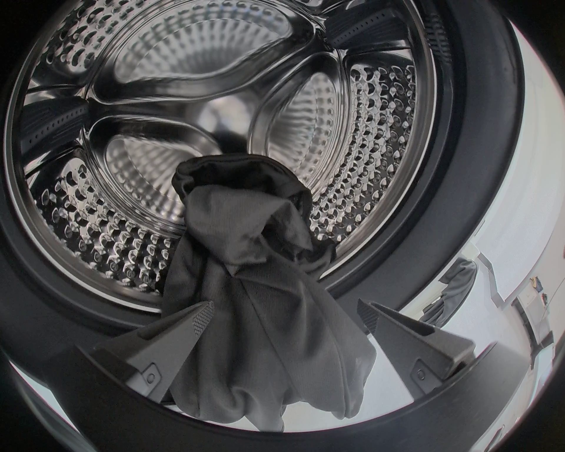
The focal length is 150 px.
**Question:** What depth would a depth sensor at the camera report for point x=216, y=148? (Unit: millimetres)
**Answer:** 215mm.

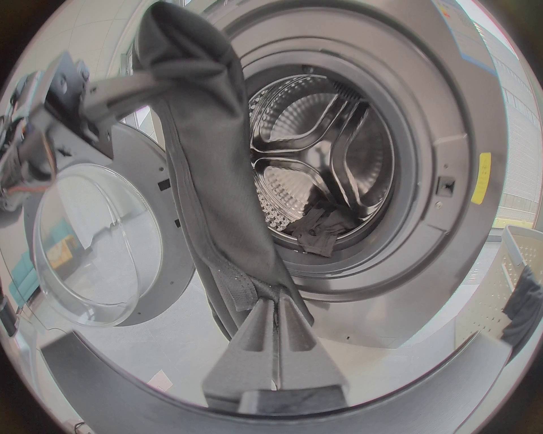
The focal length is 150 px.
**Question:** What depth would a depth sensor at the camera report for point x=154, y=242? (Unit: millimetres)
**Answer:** 235mm.

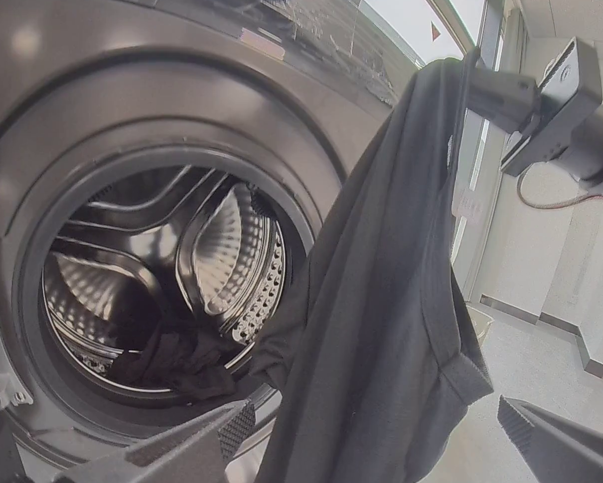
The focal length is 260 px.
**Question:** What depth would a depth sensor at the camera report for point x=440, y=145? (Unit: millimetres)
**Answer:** 121mm.

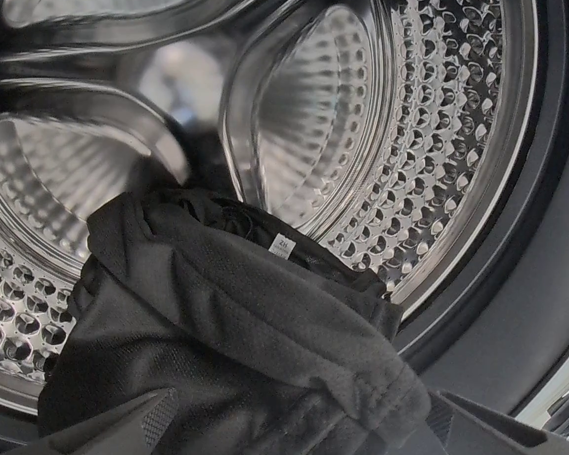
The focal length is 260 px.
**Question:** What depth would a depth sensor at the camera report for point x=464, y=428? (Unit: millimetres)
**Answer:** 55mm.

